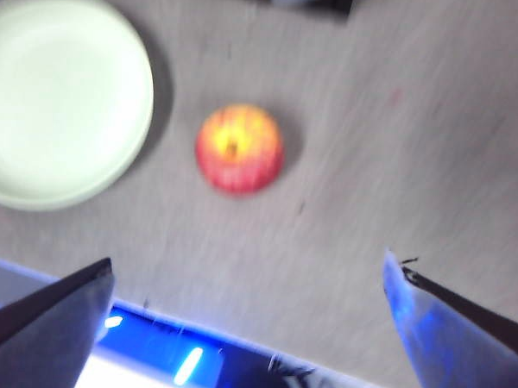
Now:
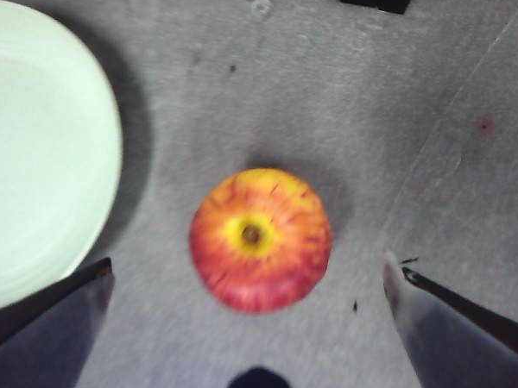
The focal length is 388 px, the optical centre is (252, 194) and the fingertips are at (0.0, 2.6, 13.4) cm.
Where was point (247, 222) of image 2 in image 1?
[230, 136]
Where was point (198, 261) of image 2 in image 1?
[199, 157]
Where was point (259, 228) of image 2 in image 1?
[237, 140]
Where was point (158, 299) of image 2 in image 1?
[172, 193]
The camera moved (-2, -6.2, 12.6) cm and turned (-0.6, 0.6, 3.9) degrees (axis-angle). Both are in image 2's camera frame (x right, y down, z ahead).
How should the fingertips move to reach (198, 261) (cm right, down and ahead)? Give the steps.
In image 1: (199, 157)
Lens distortion: small
With the camera's turn undone = (199, 157) rotated by (0.6, -0.6, -3.9) degrees = (192, 157)
Disparity in y = 157 - 261 = -104 px
Pixels from centre = 157 - 194 = -37 px
Depth = (focal length * move down - pixels from centre * move ahead) / disparity = (388 * (-6.2) - (-37) * 12.6) / (-104) = (-2405.6 - (-466.2)) / (-104) = -1939.4 / (-104) = 18.6 cm
Right of the camera = (x - centre x) * depth / focal length = (198 - 252) * 18.6 / 388 = -2.6 cm
Down from the camera = (y - centre y) * depth / focal length = (261 - 194) * 18.6 / 388 = 3.2 cm
From the fingertips = (right, down, depth) - fingertips = (-2.6, 3.2, 18.6) - (0.0, 2.6, 13.4) = (-2.6, 0.6, 5.2) cm
Between the fingers? no
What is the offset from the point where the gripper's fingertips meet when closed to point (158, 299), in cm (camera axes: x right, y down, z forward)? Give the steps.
In image 1: (172, 193)
Lens distortion: small
With the camera's turn undone = (172, 193) rotated by (0.6, -0.6, -3.9) degrees = (168, 195)
Disparity in y = 195 - 299 = -104 px
Pixels from centre = 195 - 194 = 1 px
Depth = (focal length * move down - pixels from centre * move ahead) / disparity = (388 * (-6.2) - 1 * 12.6) / (-104) = (-2405.6 - 12.6) / (-104) = -2418.2 / (-104) = 23.3 cm
Right of the camera = (x - centre x) * depth / focal length = (158 - 252) * 23.3 / 388 = -5.6 cm
Down from the camera = (y - centre y) * depth / focal length = (299 - 194) * 23.3 / 388 = 6.3 cm
From the fingertips = (right, down, depth) - fingertips = (-5.6, 6.3, 23.3) - (0.0, 2.6, 13.4) = (-5.6, 3.7, 9.9) cm
Between the fingers? no
